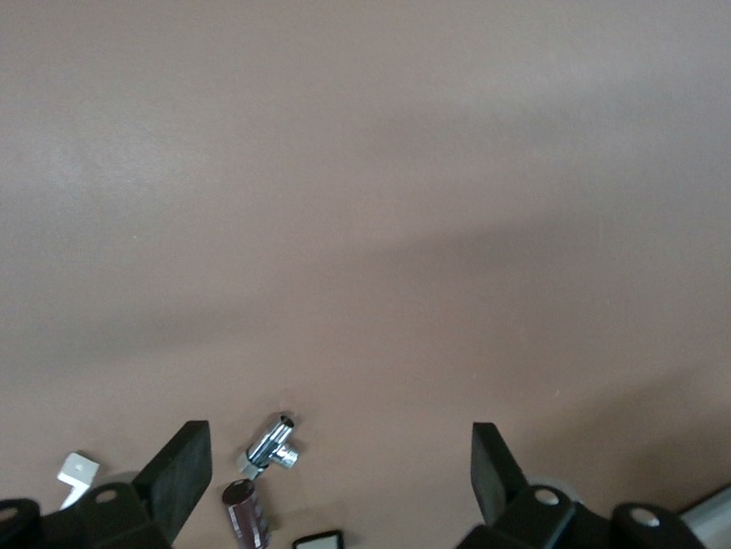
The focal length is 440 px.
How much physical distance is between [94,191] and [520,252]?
1.093 feet

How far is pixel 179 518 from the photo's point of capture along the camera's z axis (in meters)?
0.128

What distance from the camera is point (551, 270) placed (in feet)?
1.240

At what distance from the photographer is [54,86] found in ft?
0.977

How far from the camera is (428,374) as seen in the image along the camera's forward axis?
1.293ft

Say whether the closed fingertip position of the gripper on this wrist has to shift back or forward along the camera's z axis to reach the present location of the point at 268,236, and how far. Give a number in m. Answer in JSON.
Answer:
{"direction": "forward", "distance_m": 0.179}

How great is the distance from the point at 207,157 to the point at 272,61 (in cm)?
8.2

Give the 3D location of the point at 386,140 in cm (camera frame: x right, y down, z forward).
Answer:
(1.3, -10.5, 33.2)

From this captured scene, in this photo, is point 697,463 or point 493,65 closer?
point 493,65

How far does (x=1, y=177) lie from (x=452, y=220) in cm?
33.1

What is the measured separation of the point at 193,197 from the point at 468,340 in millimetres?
254

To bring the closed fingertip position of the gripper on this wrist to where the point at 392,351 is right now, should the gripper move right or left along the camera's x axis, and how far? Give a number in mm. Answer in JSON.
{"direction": "right", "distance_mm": 30}

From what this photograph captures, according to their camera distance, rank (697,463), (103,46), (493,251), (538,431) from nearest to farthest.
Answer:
(103,46) < (493,251) < (538,431) < (697,463)

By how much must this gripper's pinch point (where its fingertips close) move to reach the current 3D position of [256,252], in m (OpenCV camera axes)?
(-0.078, -0.084, 0.182)

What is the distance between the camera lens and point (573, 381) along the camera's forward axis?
0.414 metres

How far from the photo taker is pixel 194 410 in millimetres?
379

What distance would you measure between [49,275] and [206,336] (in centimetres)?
12.4

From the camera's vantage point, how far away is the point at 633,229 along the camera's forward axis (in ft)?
1.231

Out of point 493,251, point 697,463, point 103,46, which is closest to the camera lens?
point 103,46

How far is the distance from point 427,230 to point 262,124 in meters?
0.149

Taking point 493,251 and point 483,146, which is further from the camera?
point 493,251

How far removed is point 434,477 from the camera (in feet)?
1.403

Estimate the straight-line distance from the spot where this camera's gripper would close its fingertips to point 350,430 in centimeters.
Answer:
24.9

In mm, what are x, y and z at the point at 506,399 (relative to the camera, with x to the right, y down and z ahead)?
(128, 112, 411)

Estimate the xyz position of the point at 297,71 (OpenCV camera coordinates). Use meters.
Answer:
(-0.051, -0.147, 0.312)

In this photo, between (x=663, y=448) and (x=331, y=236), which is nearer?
(x=331, y=236)

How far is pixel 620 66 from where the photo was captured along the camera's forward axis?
33.5 centimetres
